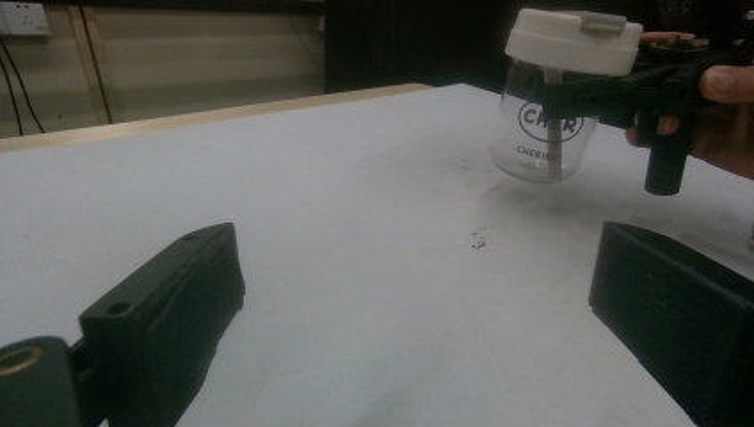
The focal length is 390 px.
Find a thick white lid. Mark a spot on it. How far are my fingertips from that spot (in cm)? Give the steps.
Where the fingertips would meet: at (412, 235), depth ≈ 11.2 cm
Thick white lid: at (585, 41), depth ≈ 23.5 cm
Forward = object depth - fingertip depth = 23.5 - 11.2 = 12.3 cm
Right of the fingertips ≈ 11.9 cm
Down from the fingertips ≈ -11.2 cm
Straight-line distance = sqrt(forward^2 + right^2 + down^2) = sqrt(12.3^2 + 11.9^2 + (-11.2)^2) = 20.5 cm
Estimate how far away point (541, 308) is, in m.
0.217
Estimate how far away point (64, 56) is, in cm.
113.6
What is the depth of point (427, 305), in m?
0.210
